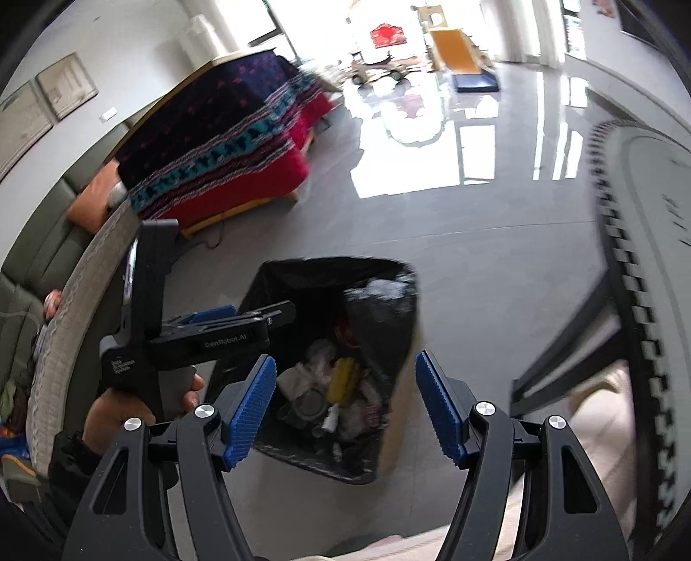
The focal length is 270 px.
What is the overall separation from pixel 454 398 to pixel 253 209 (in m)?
1.256

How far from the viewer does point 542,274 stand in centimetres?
54.5

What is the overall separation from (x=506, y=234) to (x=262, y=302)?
66.8 centimetres

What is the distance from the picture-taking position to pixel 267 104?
2.373ft

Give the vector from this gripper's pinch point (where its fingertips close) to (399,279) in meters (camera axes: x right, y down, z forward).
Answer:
(0.082, -0.055, 0.278)

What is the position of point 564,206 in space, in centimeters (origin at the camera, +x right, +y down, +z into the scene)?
(72.4, -28.4, 62.2)

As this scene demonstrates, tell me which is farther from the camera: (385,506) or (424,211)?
(424,211)

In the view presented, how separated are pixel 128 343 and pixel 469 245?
743 millimetres

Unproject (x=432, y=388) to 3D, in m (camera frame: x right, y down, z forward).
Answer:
(0.033, 0.037, 0.093)

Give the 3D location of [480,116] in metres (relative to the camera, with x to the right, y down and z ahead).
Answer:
(0.744, -0.968, 1.085)

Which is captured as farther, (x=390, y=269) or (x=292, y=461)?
(x=390, y=269)

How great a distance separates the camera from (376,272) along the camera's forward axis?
1.485 ft

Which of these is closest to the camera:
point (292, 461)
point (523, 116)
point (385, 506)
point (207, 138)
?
point (292, 461)

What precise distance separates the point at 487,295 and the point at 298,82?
136.8 centimetres

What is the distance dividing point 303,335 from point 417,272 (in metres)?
0.331

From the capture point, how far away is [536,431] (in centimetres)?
6.4

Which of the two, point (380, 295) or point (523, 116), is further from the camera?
point (523, 116)

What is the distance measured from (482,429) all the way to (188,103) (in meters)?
1.082

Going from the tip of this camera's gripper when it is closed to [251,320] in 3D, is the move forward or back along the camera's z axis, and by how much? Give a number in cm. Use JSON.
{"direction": "forward", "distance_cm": 3.2}

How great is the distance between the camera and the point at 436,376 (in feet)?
0.306

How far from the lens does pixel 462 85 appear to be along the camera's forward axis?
132.8cm

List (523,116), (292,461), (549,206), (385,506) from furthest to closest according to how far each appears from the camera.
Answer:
(523,116)
(549,206)
(385,506)
(292,461)

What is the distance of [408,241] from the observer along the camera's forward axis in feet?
2.447

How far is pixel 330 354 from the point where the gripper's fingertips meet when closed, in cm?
46.0

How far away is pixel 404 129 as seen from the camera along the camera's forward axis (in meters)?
1.183

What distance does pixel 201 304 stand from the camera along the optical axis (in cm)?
91.1

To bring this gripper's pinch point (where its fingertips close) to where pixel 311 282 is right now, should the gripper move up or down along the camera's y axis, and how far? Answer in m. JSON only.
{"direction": "up", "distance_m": 0.056}
